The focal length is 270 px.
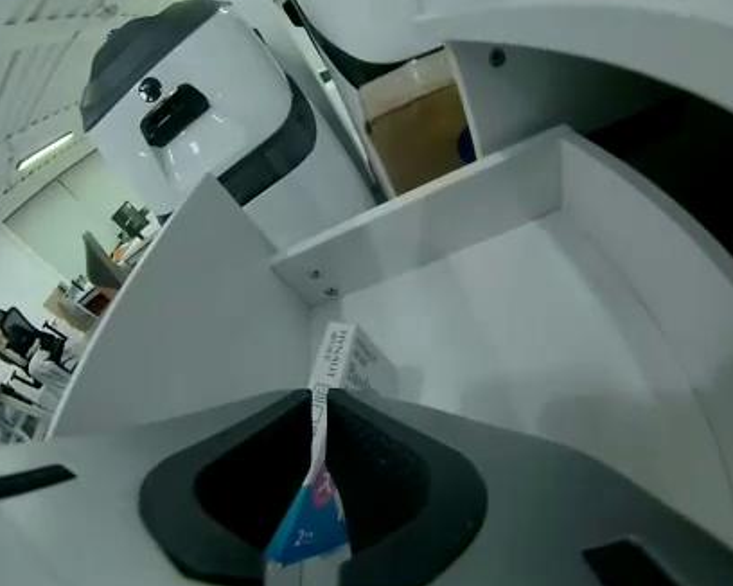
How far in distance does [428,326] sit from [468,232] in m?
0.091

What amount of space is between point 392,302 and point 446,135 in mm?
202

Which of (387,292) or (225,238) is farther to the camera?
(387,292)

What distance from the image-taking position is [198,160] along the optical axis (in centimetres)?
47.9

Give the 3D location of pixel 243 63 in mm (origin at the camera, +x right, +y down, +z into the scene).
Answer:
(-239, -475, 408)

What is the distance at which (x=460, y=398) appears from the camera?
0.192m

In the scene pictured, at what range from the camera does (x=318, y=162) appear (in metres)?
0.603

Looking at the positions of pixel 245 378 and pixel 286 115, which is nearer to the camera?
pixel 245 378

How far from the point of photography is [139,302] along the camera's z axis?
0.112m

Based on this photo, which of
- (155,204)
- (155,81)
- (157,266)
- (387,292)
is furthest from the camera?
(155,204)

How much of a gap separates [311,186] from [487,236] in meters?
0.492

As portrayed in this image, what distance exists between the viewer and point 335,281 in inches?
10.70

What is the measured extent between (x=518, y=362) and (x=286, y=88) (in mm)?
666

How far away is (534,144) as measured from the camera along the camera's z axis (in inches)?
7.44

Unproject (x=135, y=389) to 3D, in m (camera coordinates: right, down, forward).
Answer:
(-0.112, 0.052, 0.104)

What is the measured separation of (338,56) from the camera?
0.468 m

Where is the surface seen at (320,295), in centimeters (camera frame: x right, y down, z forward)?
(-4.8, 0.3, 28.6)

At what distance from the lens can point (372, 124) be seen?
27.8 cm

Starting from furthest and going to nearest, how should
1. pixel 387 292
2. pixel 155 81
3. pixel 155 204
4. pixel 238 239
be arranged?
pixel 155 204 → pixel 155 81 → pixel 387 292 → pixel 238 239

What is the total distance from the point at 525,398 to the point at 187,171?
682 millimetres

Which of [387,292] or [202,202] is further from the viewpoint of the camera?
[387,292]

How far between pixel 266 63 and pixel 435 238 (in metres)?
0.567

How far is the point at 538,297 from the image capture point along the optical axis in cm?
20.3
